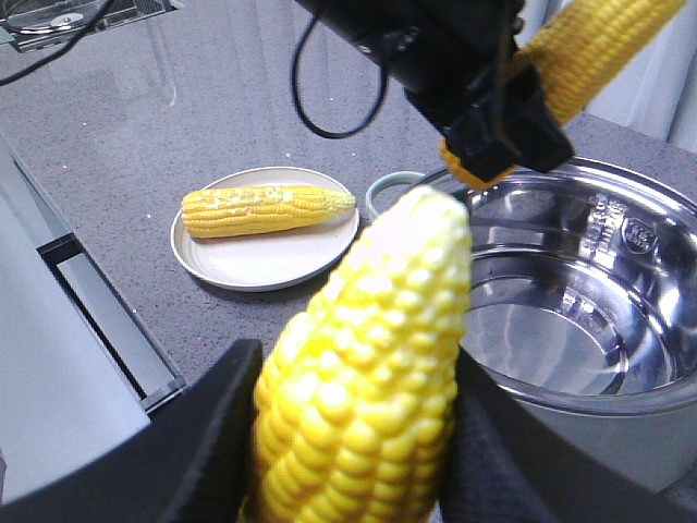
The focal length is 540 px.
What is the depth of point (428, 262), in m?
0.09
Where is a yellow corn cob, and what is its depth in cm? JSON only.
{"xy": [214, 213], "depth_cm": 54.6}
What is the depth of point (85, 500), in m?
0.06
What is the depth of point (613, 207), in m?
0.42
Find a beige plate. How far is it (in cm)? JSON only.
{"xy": [272, 260], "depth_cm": 54.3}
